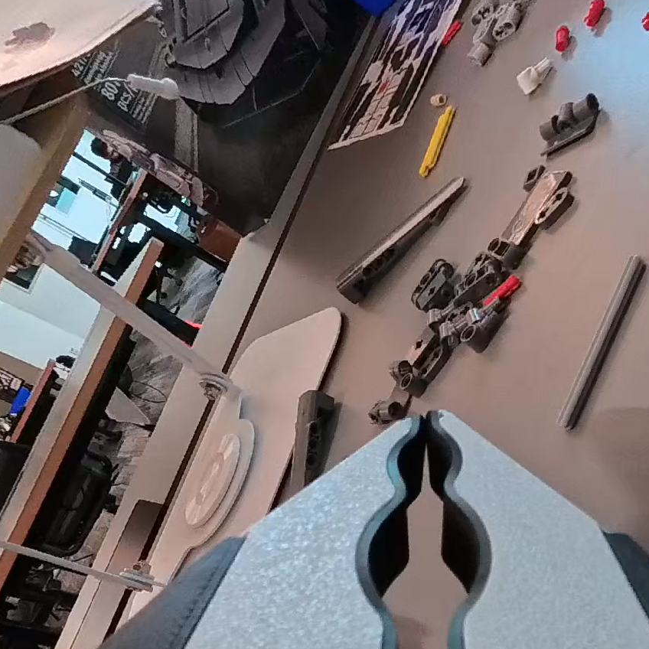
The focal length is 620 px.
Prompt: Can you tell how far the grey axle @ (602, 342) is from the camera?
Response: 6.7 in

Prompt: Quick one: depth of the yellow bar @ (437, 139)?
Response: 14.4 in

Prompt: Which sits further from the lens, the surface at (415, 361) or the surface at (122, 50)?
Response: the surface at (122, 50)

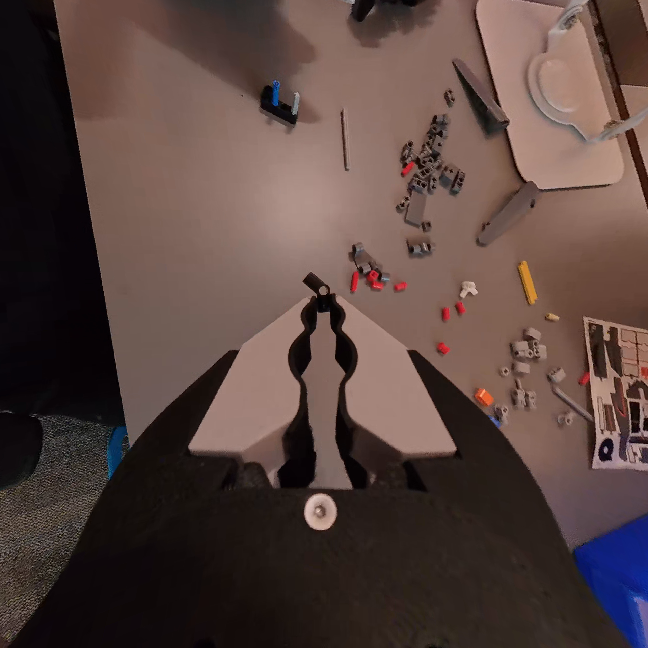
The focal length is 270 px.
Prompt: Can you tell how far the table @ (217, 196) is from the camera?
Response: 8.1 in

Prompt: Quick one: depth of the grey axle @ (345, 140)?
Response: 9.3 in

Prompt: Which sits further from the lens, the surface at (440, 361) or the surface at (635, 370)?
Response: the surface at (635, 370)

